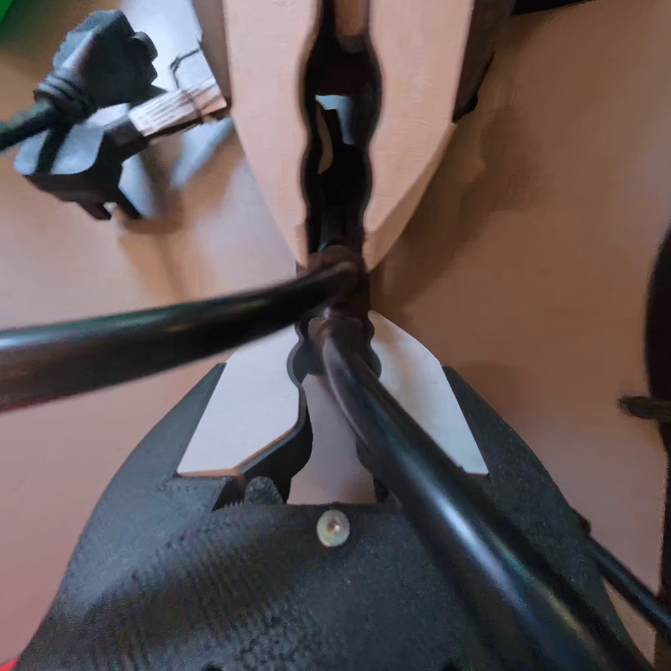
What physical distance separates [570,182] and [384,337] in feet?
0.58

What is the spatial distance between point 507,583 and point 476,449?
0.03 metres

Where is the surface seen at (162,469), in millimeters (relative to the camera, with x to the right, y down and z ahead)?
(-38, 30, 62)

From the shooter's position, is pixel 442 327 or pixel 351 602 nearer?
pixel 351 602

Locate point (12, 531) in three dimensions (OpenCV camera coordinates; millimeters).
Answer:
(-186, 113, 162)

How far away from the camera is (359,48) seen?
10.9cm

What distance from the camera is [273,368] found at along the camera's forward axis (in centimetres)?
9.2

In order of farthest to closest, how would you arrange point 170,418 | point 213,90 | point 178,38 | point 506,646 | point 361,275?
point 178,38, point 213,90, point 361,275, point 170,418, point 506,646

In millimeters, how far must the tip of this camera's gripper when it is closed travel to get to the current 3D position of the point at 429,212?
94

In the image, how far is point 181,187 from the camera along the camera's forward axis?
16.8 centimetres

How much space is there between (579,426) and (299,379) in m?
0.18

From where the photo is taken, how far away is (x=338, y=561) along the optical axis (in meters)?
0.05

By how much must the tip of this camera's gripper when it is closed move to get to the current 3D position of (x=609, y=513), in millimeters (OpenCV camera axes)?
(173, 121, 33)

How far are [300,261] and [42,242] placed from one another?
16.8 centimetres

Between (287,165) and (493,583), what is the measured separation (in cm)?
11.4

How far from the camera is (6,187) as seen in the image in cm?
16.4

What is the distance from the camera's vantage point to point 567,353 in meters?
0.18

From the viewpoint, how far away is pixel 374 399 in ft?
0.21

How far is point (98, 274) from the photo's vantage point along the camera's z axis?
0.17 m

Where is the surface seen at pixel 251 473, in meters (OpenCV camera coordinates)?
(-0.019, 0.031, 0.063)

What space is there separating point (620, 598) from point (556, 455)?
0.324 ft

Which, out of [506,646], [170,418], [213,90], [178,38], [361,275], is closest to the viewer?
[506,646]

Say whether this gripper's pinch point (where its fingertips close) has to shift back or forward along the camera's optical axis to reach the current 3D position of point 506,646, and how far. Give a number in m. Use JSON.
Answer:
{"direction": "back", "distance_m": 0.106}

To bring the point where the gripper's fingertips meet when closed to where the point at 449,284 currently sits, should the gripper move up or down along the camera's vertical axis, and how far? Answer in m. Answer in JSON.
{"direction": "up", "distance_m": 0.022}

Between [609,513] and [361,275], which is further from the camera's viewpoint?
[609,513]

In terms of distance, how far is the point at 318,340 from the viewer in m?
0.09

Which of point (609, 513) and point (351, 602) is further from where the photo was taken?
point (609, 513)
